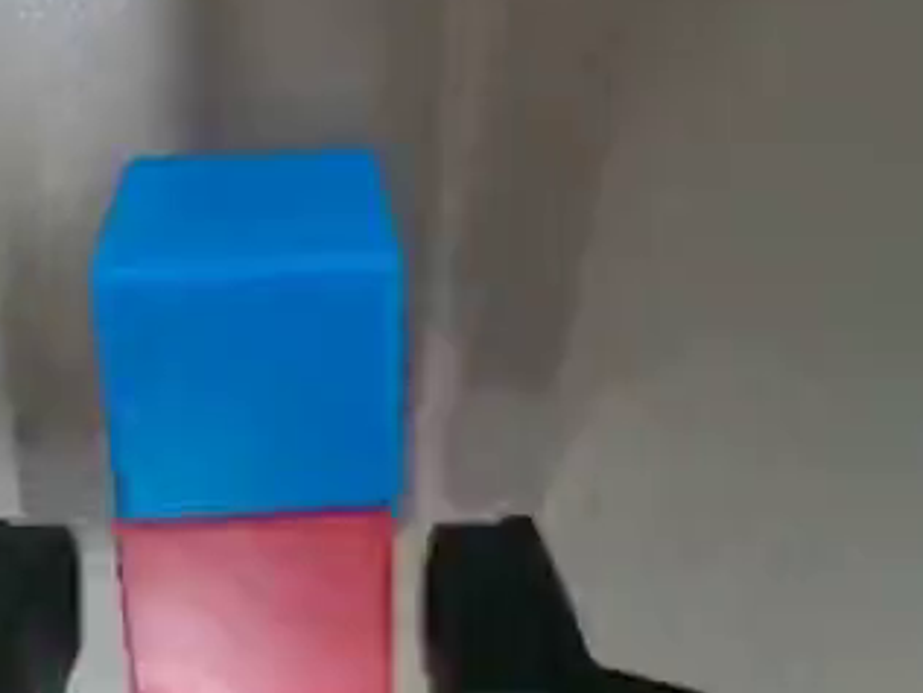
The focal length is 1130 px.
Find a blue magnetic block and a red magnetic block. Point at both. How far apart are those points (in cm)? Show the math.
Blue magnetic block: at (249, 331), depth ≈ 12.3 cm
Red magnetic block: at (255, 615), depth ≈ 13.5 cm
Difference in the image plane ≈ 3.6 cm
Depth difference = 13.5 - 12.3 = 1.2 cm
Total distance = √(difference in the image plane² + depth difference²) = √(3.6² + 1.2²) = 3.8 cm
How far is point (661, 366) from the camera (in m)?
0.170
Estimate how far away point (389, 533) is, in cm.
13.4
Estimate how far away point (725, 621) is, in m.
0.190
